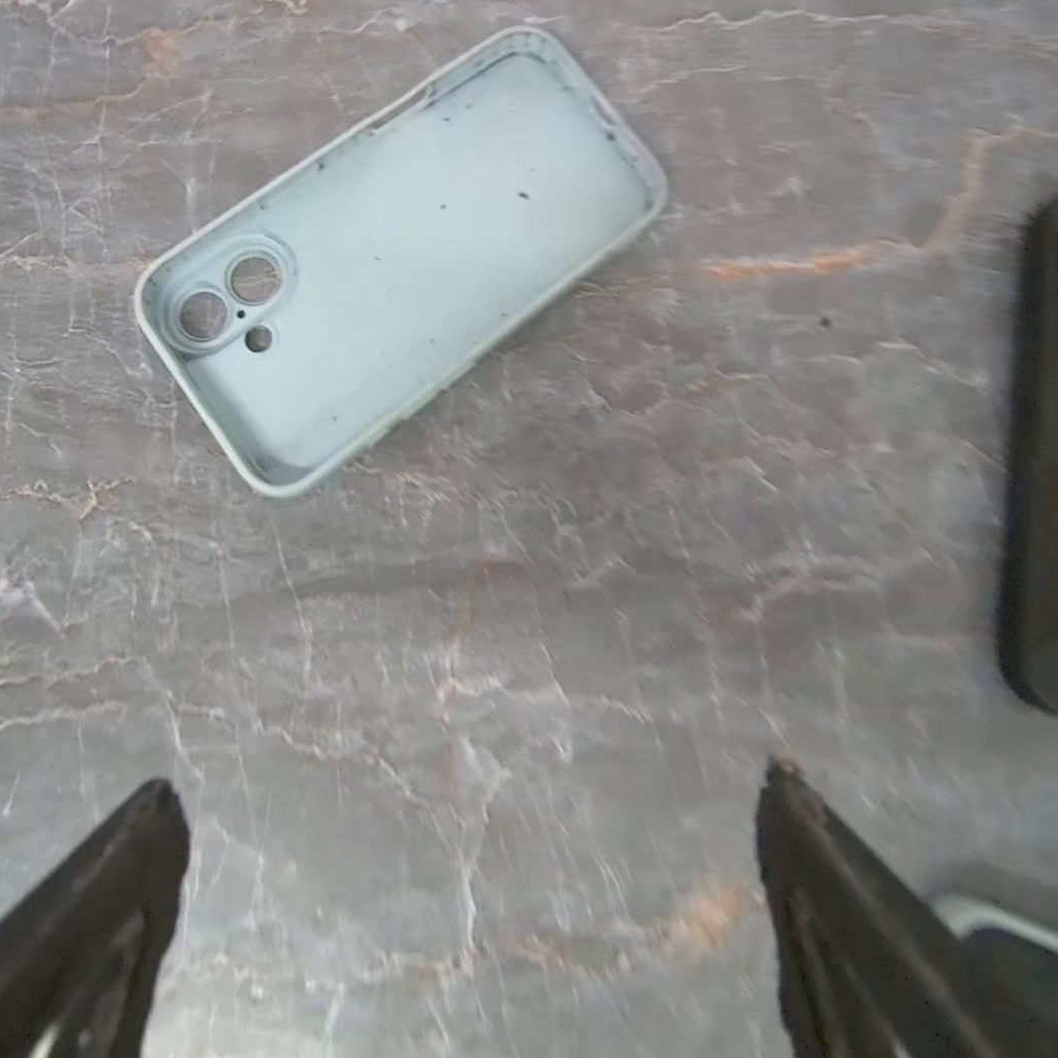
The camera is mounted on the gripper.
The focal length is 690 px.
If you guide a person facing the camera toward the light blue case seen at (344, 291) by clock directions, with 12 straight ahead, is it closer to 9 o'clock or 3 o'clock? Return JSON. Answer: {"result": "3 o'clock"}
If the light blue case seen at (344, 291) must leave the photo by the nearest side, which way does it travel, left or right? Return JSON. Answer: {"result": "left"}
